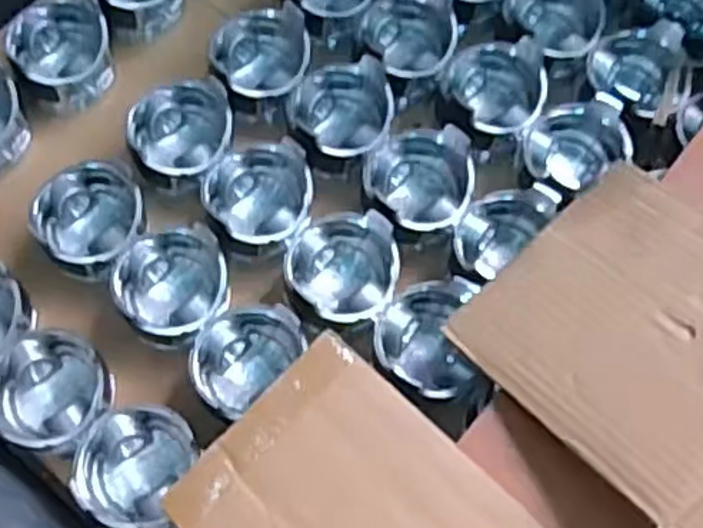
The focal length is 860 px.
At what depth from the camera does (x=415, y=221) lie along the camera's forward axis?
702 millimetres

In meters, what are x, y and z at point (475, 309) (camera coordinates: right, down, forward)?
(0.087, 0.032, 0.623)

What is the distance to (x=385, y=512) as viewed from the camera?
0.561 meters

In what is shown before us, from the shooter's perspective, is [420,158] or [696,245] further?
[420,158]

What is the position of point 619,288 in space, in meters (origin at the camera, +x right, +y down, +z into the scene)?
(0.181, 0.016, 0.605)

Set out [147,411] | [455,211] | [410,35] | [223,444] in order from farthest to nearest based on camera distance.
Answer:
[410,35] → [455,211] → [147,411] → [223,444]

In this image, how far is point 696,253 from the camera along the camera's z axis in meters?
0.601

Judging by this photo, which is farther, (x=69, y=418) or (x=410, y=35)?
(x=410, y=35)

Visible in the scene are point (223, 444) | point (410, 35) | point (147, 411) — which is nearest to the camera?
point (223, 444)

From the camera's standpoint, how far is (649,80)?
0.780m

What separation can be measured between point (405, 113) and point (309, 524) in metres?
0.385

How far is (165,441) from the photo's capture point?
0.638 meters

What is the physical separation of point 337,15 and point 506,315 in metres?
0.310

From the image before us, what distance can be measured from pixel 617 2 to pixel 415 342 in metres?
0.377

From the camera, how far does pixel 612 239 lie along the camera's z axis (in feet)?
2.041

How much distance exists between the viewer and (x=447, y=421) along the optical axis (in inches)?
25.62

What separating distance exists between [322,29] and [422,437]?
1.196 ft

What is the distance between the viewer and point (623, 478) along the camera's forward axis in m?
0.545

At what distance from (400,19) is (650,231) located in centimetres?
29.4

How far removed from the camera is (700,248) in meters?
0.601

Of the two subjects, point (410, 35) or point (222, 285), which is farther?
point (410, 35)

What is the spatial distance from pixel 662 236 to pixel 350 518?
0.286 m

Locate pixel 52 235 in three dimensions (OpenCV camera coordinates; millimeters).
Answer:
(-241, -23, 676)
